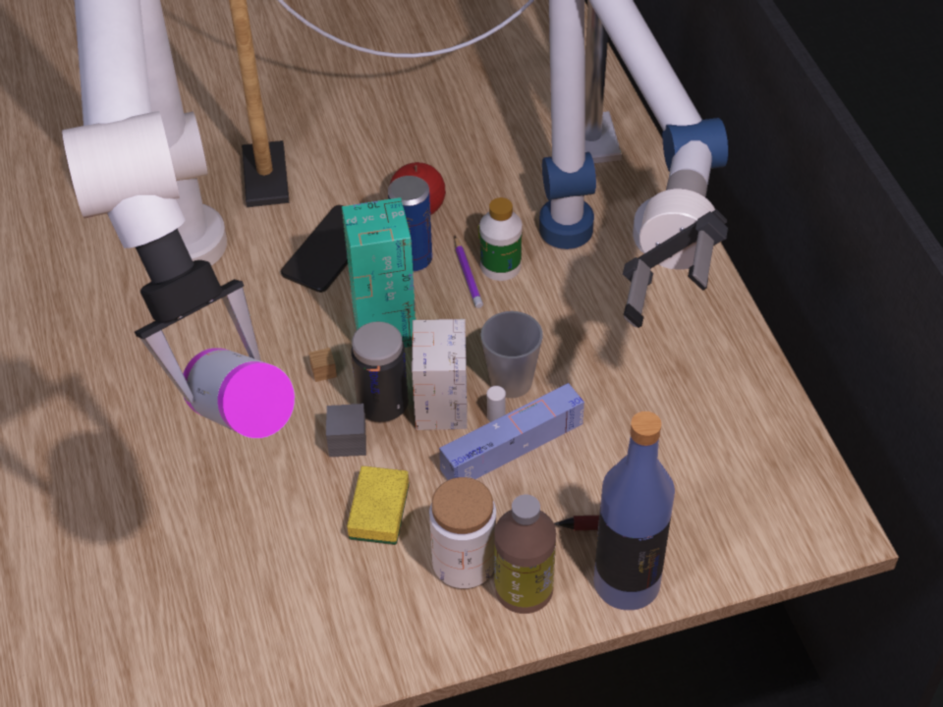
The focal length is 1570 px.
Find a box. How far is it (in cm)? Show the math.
Pixel: (380, 265)
Edge pixels: (350, 278), (412, 271)
Size in the image = √((412 − 350)² + (278 − 271)²) = 62 px
Physical size ≈ 7.5 cm
Depth = focal length × physical size / size in the image = 1570 × 7.5 / 62 = 189.9 cm
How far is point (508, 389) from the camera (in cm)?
194.2
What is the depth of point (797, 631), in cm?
255.5
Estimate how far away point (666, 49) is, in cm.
249.0
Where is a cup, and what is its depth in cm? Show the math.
Pixel: (512, 343)
Edge pixels: (512, 311), (512, 397)
Size in the image = 397 − 311 = 86 px
Physical size ≈ 10.6 cm
Depth = focal length × physical size / size in the image = 1570 × 10.6 / 86 = 193.5 cm
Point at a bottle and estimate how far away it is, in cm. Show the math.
Pixel: (525, 557)
Edge pixels: (494, 554), (554, 554)
Size in the image = 554 − 494 = 60 px
Physical size ≈ 6.5 cm
Depth = focal length × physical size / size in the image = 1570 × 6.5 / 60 = 170.1 cm
